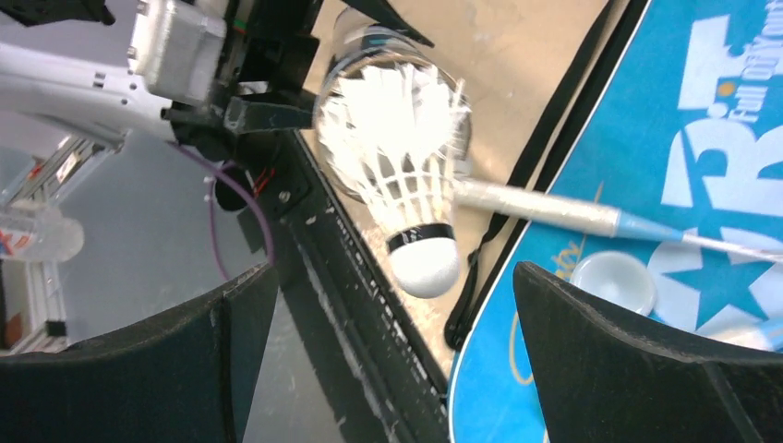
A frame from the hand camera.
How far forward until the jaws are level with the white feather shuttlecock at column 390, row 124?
Estimated 3.9 centimetres.

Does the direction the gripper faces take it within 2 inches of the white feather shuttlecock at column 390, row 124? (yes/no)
yes

